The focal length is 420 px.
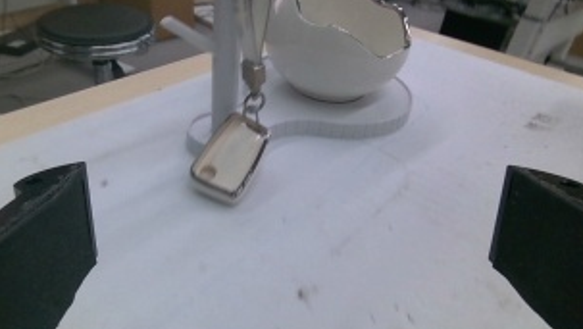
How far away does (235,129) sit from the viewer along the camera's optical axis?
31.1 centimetres

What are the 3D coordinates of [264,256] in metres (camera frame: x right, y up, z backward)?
(-0.017, -0.055, -0.251)

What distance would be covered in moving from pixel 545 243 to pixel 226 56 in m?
0.245

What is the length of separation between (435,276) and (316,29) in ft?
0.663

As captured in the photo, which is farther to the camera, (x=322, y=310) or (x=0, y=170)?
(x=0, y=170)

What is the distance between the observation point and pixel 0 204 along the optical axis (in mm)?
251

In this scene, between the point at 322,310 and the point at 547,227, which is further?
the point at 322,310

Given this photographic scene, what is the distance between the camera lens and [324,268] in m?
0.251

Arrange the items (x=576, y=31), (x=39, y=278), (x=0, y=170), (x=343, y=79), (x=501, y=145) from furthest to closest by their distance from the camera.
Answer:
(x=576, y=31), (x=501, y=145), (x=343, y=79), (x=0, y=170), (x=39, y=278)

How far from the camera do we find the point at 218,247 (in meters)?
0.252

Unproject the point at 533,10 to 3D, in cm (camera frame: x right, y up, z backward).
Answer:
(102.0, 65.4, -185.8)

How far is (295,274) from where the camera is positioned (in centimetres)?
24.4

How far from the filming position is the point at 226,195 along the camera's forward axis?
11.04 inches

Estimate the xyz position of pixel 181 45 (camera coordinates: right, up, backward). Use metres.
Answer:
(-0.605, 0.655, -2.236)

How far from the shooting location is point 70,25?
1044mm

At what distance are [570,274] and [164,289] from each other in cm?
19.3

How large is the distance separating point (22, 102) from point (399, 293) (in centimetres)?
175.3

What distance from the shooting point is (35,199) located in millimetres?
65

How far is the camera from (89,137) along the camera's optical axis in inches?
12.80

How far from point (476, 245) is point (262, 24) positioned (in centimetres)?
20.1

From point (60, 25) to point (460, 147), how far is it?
41.51 inches

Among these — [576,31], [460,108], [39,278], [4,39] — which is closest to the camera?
[39,278]

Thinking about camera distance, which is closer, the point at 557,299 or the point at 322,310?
the point at 557,299
